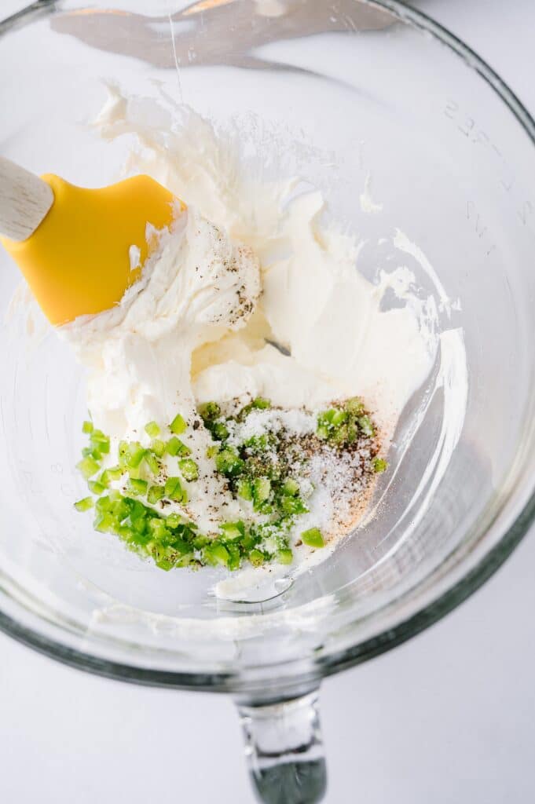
Give me a length estimate for the whipped cream cheese @ (240, 308).
Answer:
close to 165 millimeters
